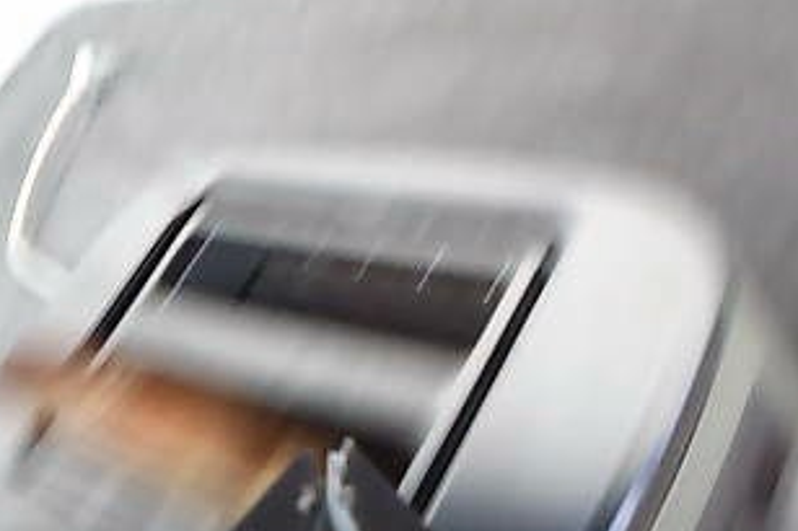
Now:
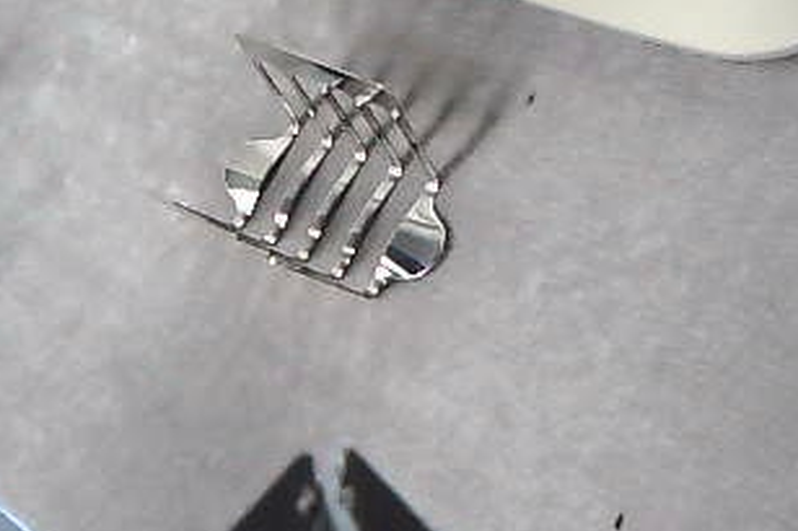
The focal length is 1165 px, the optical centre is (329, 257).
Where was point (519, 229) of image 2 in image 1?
out of view
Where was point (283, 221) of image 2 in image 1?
out of view
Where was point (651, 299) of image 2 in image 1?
out of view
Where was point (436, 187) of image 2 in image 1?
out of view
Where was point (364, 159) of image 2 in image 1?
out of view
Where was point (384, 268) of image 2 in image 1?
out of view
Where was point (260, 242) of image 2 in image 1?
out of view
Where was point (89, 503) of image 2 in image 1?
out of view
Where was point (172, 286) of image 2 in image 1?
out of view
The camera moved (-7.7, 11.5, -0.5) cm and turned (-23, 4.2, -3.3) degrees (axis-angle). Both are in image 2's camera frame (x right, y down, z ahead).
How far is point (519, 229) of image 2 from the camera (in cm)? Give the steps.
Same point in image 1: out of view, so can't triangulate
Depth: about 43.8 cm
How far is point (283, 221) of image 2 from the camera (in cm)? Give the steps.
Same point in image 1: out of view, so can't triangulate
Depth: about 48.9 cm
